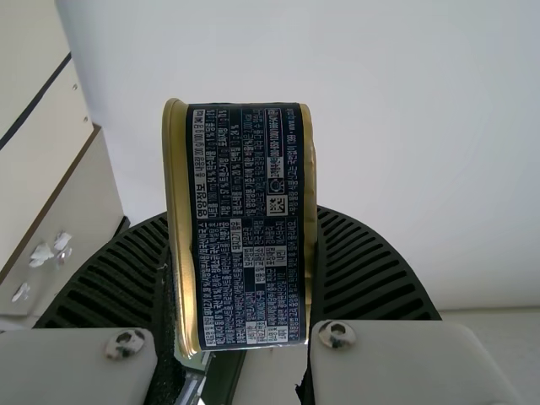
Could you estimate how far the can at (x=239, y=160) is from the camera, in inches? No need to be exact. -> ~4 inches
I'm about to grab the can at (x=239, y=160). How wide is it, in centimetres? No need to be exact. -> ~5 centimetres
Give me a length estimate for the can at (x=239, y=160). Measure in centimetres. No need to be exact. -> ~8 centimetres
